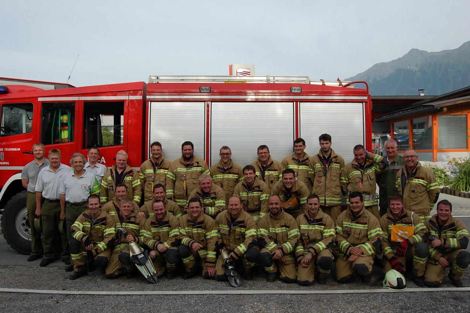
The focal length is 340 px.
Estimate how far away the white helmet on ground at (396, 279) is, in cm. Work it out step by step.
Edge pixels: (382, 281), (406, 281)
True span ≈ 28.0 cm
Apparent span = 406 - 382 = 24 px
Depth = focal length * true span / apparent span = 340 * 28.0 / 24 = 396.7 cm
